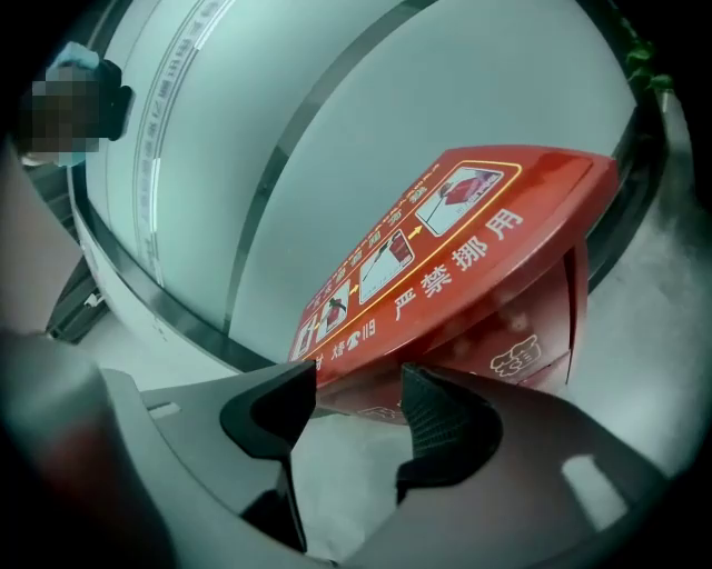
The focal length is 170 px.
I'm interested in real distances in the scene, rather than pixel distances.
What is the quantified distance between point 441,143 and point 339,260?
319 millimetres

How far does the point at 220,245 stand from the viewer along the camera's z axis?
0.395 metres

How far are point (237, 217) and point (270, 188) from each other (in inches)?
4.92

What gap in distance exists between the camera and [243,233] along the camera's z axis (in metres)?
0.373

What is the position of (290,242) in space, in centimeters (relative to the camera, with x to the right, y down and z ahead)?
(-15.7, -8.9, 37.7)

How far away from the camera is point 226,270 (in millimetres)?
443

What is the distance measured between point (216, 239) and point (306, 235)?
0.933ft

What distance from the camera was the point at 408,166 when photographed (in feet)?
0.880

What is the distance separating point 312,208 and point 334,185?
0.222 feet

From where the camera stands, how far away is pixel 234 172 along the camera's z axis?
28.9 cm

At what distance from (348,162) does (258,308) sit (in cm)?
50.9

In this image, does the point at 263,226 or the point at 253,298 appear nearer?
the point at 263,226

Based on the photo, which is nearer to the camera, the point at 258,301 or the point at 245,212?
the point at 245,212

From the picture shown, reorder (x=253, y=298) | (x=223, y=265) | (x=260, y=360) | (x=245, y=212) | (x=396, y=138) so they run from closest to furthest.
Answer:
(x=396, y=138), (x=245, y=212), (x=223, y=265), (x=253, y=298), (x=260, y=360)

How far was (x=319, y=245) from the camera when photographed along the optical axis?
375mm

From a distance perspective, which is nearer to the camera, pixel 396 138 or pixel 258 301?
pixel 396 138

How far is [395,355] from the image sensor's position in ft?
0.277

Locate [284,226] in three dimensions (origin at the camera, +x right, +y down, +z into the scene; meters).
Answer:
(-0.166, -0.124, 0.355)

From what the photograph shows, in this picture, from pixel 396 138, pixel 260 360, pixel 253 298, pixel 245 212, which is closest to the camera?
pixel 396 138

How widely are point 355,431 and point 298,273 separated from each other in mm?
734

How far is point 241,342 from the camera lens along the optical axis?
671 millimetres

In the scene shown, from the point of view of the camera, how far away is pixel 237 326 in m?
0.596

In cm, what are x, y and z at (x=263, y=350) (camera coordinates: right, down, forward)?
(-43.4, 32.5, 68.3)
